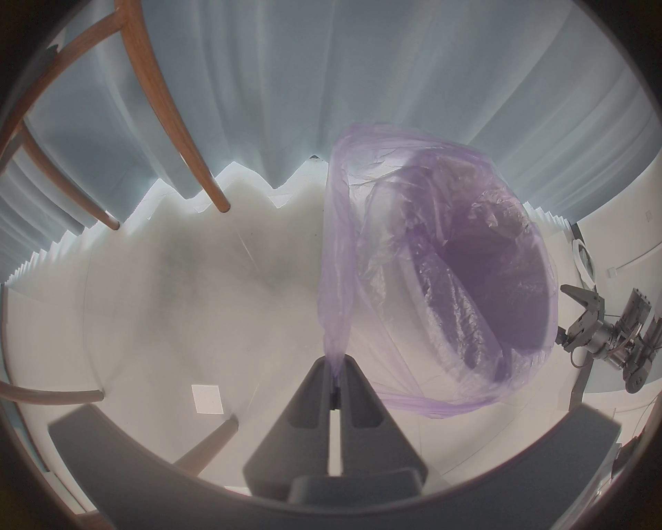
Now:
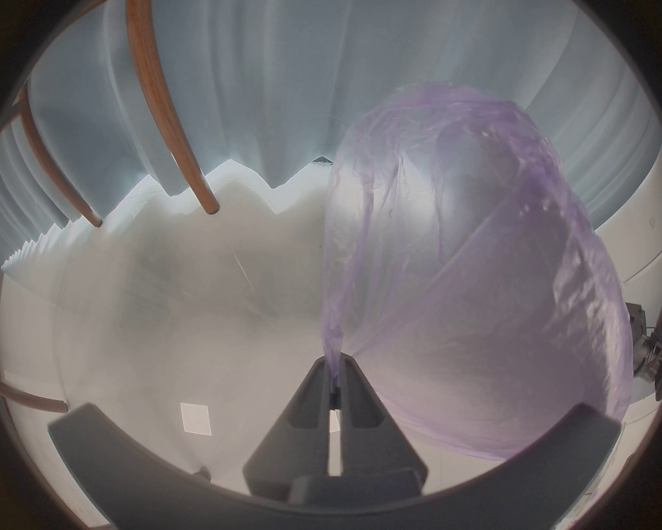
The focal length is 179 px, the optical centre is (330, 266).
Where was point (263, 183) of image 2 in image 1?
[265, 183]
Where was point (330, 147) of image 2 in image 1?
[321, 147]
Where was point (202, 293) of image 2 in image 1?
[224, 277]
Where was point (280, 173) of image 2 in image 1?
[280, 176]
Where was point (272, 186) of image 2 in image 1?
[274, 187]
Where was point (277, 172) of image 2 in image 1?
[277, 175]
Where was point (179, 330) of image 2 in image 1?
[208, 308]
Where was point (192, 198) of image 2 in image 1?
[205, 198]
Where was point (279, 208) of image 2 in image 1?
[280, 202]
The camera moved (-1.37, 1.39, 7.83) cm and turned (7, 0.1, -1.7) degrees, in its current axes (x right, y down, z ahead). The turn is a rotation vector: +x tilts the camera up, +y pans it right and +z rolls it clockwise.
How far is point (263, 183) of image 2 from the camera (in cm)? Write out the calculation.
In image 1: (265, 183)
Lens distortion: too large to triangulate
Depth: about 36.0 cm
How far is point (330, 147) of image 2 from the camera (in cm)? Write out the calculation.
In image 1: (321, 147)
Lens distortion: too large to triangulate
Depth: about 32.9 cm
